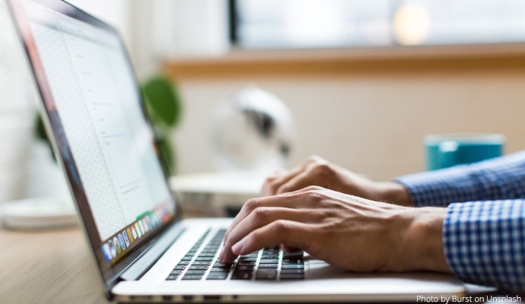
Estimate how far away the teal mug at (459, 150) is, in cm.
87.9
